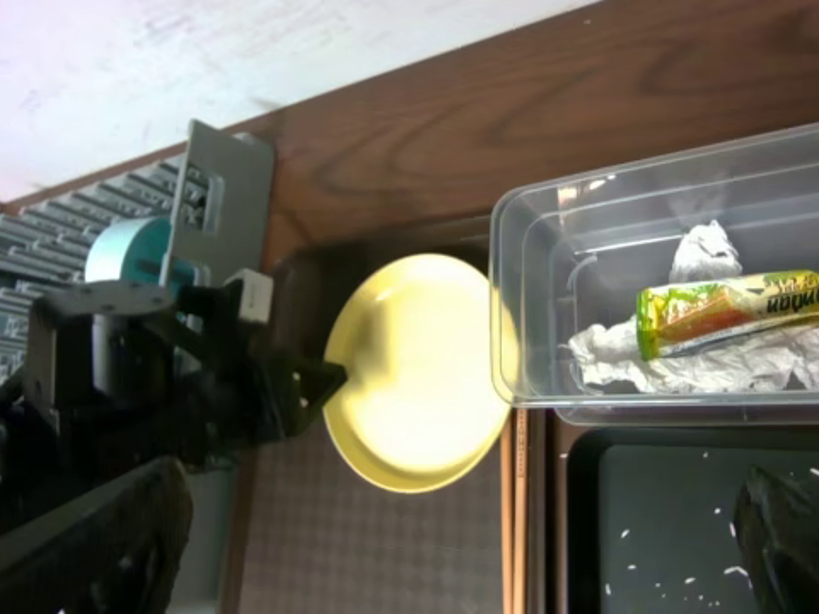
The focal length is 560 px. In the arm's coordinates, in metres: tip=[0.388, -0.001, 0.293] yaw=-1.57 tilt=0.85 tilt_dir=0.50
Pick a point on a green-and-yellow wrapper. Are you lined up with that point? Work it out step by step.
Green-and-yellow wrapper: pixel (702, 312)
Going straight down, the gripper lands at: (684, 483)
Error right in the picture ≈ 0.024 m
Error up in the picture ≈ 0.099 m
Picture right, in the arm's axes = (cos(yaw), sin(yaw)) = (cos(-1.57), sin(-1.57)) = (0.001, -1.000)
Picture up, in the arm's axes = (-sin(yaw), cos(yaw)) = (1.000, 0.001)
Move = error right × picture right + error up × picture up = 0.024 × (0.001, -1.000) + 0.099 × (1.000, 0.001) = (0.099, -0.024) m
Goal = tip + move = (0.388, -0.001) + (0.099, -0.024) = (0.487, -0.025) m
Distance to move = √(0.099² + (-0.024)²) = 0.102 m
Lined up (within 0.02 m)? 0.102 ≥ 0.02, so no
